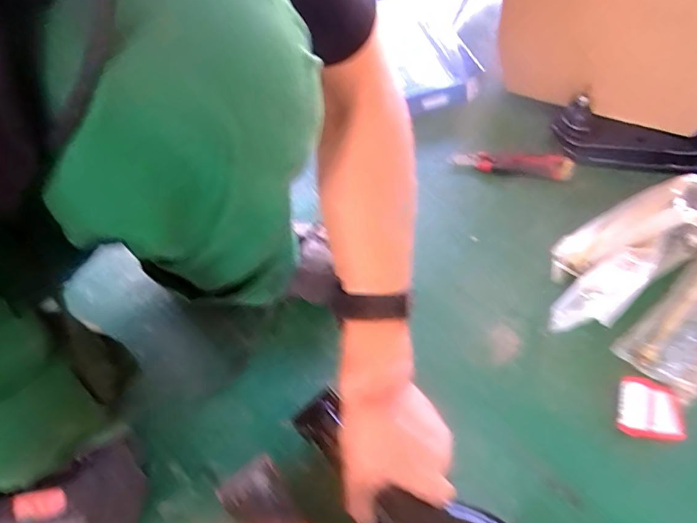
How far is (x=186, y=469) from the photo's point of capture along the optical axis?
0.455 m

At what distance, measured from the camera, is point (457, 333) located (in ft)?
1.604

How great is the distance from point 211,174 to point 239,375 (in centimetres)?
34.4

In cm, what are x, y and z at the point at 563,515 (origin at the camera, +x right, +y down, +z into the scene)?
(19.7, 23.4, 36.8)

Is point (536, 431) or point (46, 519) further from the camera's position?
point (536, 431)

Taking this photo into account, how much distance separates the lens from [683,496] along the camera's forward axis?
1.176 ft

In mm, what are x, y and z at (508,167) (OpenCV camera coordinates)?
(238, -138, 624)

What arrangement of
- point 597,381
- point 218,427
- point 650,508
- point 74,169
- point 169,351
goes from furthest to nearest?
1. point 169,351
2. point 218,427
3. point 597,381
4. point 650,508
5. point 74,169

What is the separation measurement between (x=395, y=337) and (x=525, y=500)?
0.212 metres

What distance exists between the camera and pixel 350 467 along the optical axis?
1.143ft

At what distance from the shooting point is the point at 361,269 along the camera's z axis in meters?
0.331

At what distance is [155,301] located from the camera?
1.962 ft

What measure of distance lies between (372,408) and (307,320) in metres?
0.203

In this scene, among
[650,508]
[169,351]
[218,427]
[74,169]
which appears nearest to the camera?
[74,169]

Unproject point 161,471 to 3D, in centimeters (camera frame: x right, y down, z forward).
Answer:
(-18.6, 21.5, 45.7)

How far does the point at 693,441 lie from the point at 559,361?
0.459 feet

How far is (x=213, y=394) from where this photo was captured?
1.635 feet

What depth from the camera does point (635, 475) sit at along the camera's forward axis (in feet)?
1.226

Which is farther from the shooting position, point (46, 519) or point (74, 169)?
point (46, 519)

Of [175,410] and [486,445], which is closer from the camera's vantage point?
[486,445]

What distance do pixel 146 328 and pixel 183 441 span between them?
0.545 feet

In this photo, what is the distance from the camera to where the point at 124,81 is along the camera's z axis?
0.178 meters

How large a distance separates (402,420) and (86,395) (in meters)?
0.244
